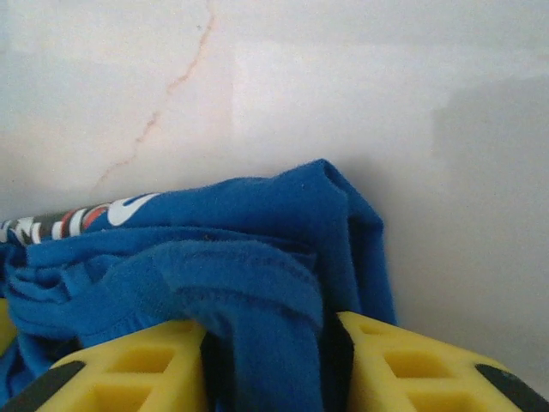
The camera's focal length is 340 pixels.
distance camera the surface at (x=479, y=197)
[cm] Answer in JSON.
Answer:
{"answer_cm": 8.2}
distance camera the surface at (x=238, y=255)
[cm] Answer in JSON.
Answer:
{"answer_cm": 7.6}
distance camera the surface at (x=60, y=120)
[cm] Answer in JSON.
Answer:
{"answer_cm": 16.6}
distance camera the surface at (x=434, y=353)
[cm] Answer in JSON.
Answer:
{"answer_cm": 6.8}
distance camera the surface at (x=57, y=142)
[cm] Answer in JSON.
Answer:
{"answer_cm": 17.1}
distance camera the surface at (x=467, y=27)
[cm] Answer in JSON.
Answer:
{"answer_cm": 7.7}
